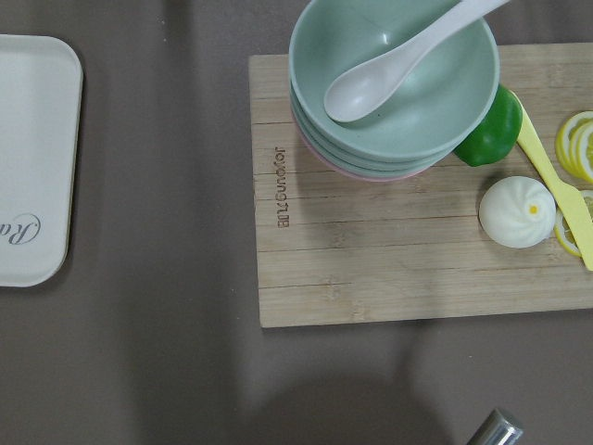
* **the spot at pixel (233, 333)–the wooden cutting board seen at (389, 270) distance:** 14.5 centimeters
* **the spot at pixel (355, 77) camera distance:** 31.3 centimeters
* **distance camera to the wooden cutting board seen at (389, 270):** 36.8 centimeters
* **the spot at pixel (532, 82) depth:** 38.9 centimeters
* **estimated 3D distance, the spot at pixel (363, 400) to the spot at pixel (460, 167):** 22.0 centimeters
